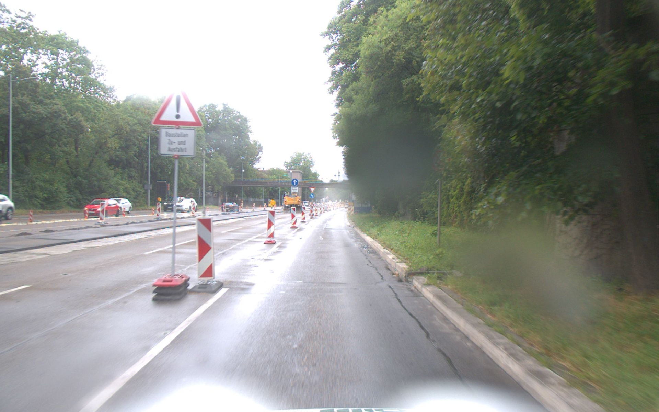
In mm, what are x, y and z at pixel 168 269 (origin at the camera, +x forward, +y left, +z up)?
(12484, 3748, -1434)

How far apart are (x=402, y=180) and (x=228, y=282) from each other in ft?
78.2

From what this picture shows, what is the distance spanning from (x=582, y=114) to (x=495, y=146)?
167 centimetres

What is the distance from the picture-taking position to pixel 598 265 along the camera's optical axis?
9.45 meters

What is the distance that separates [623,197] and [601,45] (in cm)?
207

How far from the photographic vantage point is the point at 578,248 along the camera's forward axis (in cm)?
1000

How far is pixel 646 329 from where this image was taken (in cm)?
556

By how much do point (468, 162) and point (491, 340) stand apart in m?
3.04

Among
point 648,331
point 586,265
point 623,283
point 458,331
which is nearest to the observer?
point 648,331

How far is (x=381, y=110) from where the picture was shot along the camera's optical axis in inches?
1399

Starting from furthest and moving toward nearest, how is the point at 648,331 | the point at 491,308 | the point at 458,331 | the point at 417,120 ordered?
the point at 417,120 > the point at 491,308 > the point at 458,331 > the point at 648,331

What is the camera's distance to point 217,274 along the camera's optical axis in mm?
9760

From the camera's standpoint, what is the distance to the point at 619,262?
9107 millimetres

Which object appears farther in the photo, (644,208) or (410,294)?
(410,294)

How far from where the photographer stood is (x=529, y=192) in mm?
7441

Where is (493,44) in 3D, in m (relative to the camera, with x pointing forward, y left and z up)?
(6.42, -1.84, 1.74)

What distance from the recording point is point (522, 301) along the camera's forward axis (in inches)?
290

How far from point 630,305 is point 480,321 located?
1.65 metres

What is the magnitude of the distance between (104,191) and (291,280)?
54260 millimetres

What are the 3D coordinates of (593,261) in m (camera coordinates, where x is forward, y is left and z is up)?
(9.59, -4.47, -0.97)

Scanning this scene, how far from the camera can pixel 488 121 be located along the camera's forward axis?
7633mm

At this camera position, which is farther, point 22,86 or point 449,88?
point 22,86
